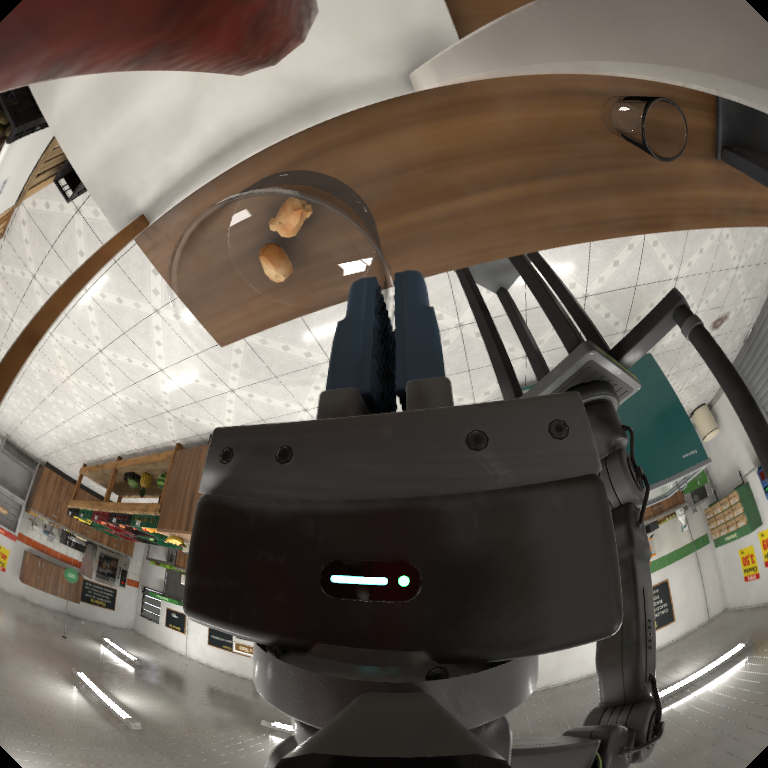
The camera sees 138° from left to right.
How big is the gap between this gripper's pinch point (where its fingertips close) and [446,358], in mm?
1559

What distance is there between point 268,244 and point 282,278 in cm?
3.1

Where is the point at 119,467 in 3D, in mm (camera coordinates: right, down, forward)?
(-2731, 862, 2404)

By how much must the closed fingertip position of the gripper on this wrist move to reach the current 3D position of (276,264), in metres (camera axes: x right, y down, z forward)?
(-0.090, -0.064, 0.103)

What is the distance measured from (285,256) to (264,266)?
20 millimetres

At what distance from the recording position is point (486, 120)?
0.165 meters

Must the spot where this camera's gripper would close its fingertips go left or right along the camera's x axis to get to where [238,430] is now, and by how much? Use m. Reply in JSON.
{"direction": "left", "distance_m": 0.043}

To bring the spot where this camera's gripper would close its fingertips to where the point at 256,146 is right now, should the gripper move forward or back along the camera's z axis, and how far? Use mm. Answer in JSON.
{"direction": "forward", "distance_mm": 36}

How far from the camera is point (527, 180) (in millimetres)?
199

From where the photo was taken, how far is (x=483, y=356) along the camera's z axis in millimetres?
1645

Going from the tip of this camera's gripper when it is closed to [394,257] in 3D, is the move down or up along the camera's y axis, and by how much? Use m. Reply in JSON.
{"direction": "up", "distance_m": 0.078}

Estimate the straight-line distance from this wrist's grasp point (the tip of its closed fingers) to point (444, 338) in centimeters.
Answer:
145.4

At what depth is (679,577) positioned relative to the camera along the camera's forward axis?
2084 mm

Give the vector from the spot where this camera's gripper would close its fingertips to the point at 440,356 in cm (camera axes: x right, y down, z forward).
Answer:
(1.1, 2.3, -4.3)

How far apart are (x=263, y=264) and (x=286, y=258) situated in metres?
0.020

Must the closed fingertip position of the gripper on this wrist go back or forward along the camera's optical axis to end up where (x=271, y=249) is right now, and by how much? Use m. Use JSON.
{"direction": "forward", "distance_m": 0.097}

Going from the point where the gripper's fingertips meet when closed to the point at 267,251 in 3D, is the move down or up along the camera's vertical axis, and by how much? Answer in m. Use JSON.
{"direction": "up", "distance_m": 0.074}

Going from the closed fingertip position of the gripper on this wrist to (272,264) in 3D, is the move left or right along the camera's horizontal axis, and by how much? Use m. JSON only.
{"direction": "left", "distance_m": 0.093}

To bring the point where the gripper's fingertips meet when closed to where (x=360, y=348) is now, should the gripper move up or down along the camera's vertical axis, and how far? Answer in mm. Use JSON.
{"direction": "down", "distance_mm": 20}

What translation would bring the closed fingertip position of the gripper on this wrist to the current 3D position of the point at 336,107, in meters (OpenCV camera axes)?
(-0.035, -0.148, 0.021)
